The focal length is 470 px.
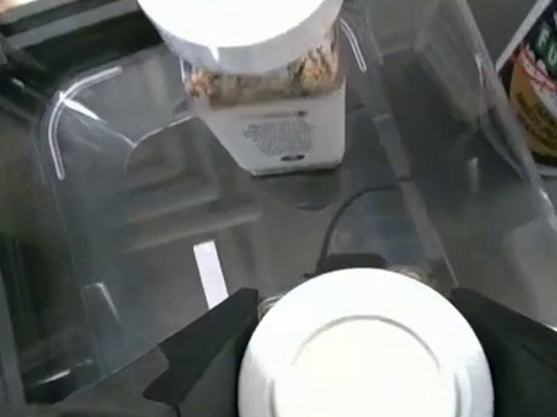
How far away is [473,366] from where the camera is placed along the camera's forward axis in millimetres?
79

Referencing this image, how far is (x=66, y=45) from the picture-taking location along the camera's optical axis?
0.686 ft

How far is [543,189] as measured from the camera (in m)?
0.184

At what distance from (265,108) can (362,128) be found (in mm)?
82

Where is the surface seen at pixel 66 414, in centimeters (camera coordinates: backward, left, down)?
(-3.7, 1.7, 1.6)

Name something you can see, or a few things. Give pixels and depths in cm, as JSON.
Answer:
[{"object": "white-lidded spice jar", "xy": [364, 375], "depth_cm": 8.0}]

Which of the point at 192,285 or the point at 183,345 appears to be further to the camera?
the point at 192,285

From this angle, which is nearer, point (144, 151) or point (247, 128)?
point (247, 128)

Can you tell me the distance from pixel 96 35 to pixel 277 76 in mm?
131

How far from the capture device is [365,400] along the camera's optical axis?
80 mm

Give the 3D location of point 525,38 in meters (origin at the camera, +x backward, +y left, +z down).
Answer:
(-0.142, -0.077, -0.053)

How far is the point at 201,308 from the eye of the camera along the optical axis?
0.636 ft

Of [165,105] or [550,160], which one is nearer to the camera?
[550,160]

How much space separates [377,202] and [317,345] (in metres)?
0.117

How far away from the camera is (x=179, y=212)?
0.664ft

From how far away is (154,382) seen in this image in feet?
0.209

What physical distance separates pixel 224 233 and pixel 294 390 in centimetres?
12.1

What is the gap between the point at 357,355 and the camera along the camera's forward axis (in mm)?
81
